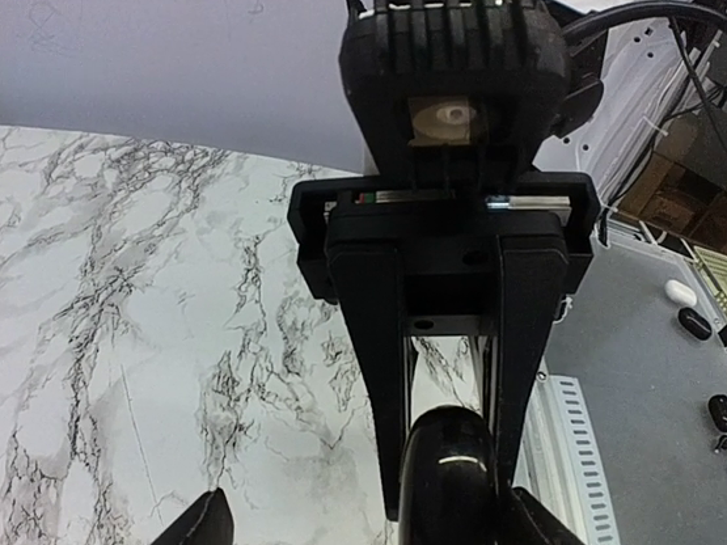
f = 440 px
Hey, which is nearer the camera, the spot at pixel (709, 383) or the spot at pixel (168, 418)? Answer in a sentence. -> The spot at pixel (168, 418) is closer to the camera.
Please report the distance between the lens and the spot at pixel (165, 434). Answer in a sentence. -> The depth is 27 centimeters.
Check which of the spot at pixel (343, 165) and the spot at pixel (375, 490) is farther from the camera. Answer in a sentence. -> My answer is the spot at pixel (343, 165).
Report the point-to-point distance between the spot at pixel (168, 418) and the spot at pixel (375, 490). Answer in a sentence. -> That's roughly 16 centimeters.
Measure the spot at pixel (197, 370) to the spot at pixel (131, 392), straight line. Tell me briefly. -> 5 centimeters or so.
From this vantage point, how far off is the spot at pixel (131, 392)? Tell me briefly. -> Maybe 29 centimeters.
Report the point-to-point distance between the spot at pixel (709, 383) and the spot at pixel (165, 434). Answer in a sentence. -> I get 64 centimeters.
Report the depth value at the spot at pixel (197, 370). Answer in a sentence. -> It's 32 centimeters away.
